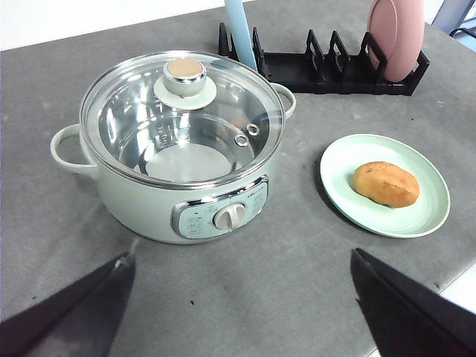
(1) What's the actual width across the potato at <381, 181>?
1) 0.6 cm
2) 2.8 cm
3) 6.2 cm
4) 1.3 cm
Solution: 3
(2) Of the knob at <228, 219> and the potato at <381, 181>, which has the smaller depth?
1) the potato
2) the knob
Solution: 2
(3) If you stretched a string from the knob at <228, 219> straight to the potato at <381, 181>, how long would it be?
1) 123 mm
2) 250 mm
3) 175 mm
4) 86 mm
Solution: 2
